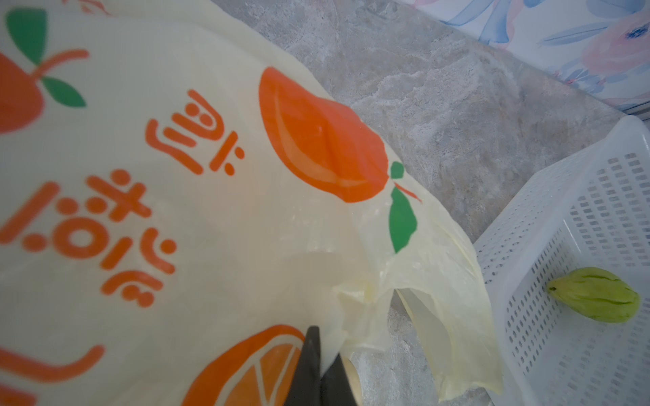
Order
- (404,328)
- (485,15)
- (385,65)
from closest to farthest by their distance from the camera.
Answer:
(404,328)
(385,65)
(485,15)

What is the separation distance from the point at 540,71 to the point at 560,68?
0.213 ft

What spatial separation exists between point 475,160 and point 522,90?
0.17 meters

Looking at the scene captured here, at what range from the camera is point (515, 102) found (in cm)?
36.3

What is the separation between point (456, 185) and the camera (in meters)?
0.30

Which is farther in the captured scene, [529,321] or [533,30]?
[533,30]

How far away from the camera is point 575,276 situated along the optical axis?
1.062 ft

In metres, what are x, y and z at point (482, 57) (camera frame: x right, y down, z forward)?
(0.250, -0.215, 0.349)

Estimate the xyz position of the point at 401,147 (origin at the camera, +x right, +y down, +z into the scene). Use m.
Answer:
(0.100, -0.068, 0.280)

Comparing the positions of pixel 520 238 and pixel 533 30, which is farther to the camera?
pixel 533 30

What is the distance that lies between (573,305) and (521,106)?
0.28m

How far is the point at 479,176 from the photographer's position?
0.32 meters

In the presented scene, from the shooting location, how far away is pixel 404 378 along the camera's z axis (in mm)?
249

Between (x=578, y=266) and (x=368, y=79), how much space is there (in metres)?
0.44

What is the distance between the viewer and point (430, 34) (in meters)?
0.32

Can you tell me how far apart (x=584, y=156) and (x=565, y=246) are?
16.9 cm

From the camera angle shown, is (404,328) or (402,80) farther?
(402,80)

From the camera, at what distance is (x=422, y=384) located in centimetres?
25.4

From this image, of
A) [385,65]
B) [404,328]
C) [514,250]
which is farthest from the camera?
[385,65]

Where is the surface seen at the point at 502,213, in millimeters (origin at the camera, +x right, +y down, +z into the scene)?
(253, 9, 315)

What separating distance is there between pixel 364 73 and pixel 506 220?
0.811ft

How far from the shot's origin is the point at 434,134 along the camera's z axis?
30.0cm

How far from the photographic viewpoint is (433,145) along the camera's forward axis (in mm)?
297
